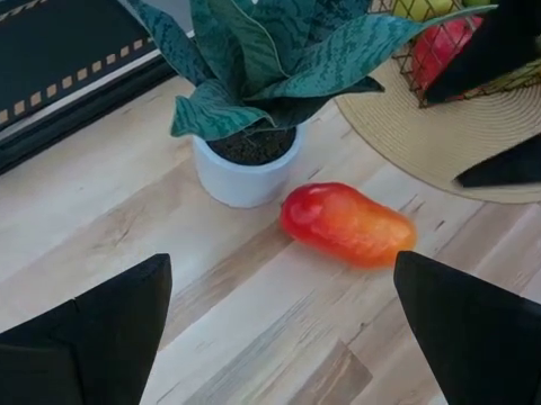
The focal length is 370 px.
camera to the potted plant @ (247, 169) distance pls

291 mm

Find the depth of point (246, 219).

351 mm

For this photo, is point (307, 144) or point (20, 65) closer to the camera?

Point (307, 144)

Give an estimate of the distance between the potted plant @ (247, 169) and point (304, 368).

173 mm

Depth to point (210, 221), please.

345 mm

Point (62, 55) or point (475, 224), farther from camera?

Point (62, 55)

Say whether point (304, 368) is located less than 200 mm from the camera that shot this. Reply YES or NO.

NO

